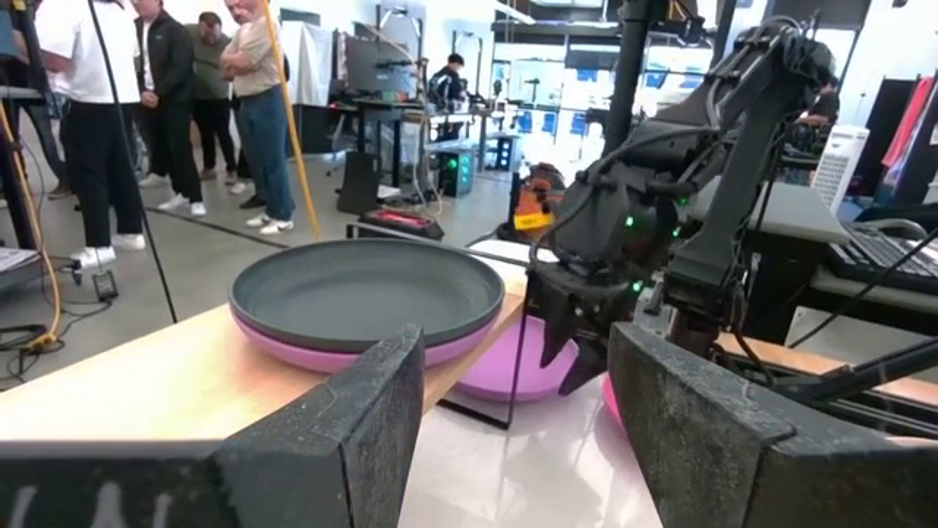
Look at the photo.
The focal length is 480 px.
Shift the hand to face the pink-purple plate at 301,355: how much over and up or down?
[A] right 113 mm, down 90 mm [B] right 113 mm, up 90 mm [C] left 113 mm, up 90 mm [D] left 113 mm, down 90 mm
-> [D] left 113 mm, down 90 mm
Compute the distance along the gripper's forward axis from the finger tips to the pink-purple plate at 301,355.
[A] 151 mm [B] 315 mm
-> [A] 151 mm
